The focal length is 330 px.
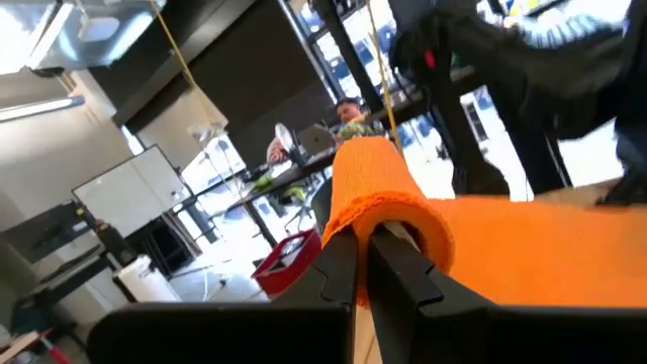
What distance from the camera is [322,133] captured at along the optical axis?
8.196ft

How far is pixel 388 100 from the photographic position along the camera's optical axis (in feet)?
3.114

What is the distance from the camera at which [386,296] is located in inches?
3.04

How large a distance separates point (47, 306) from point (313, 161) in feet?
7.094

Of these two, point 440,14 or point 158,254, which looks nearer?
point 440,14

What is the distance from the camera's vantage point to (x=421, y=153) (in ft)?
10.930

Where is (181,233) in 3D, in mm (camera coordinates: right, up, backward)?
(-2039, -669, -4582)

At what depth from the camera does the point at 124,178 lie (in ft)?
13.874

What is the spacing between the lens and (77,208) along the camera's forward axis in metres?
2.796

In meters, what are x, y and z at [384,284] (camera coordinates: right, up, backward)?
(0.014, -0.024, -0.079)

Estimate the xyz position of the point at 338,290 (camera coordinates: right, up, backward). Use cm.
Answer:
(0.2, -2.0, -6.3)

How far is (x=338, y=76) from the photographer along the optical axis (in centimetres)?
352.6

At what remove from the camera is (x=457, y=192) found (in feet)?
1.810

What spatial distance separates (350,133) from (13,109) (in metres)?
3.652

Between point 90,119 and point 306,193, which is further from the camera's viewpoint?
point 90,119

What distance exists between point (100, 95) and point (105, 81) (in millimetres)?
202

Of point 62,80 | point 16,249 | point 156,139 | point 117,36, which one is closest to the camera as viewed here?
point 16,249

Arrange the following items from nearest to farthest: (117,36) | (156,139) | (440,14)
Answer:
1. (440,14)
2. (117,36)
3. (156,139)

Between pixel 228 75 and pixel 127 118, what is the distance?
5.535 feet

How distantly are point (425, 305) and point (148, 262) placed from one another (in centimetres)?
168.3

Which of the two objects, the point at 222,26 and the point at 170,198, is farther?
the point at 170,198

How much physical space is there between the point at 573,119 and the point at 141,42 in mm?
4725

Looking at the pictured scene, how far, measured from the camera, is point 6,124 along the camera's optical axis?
11.369 ft
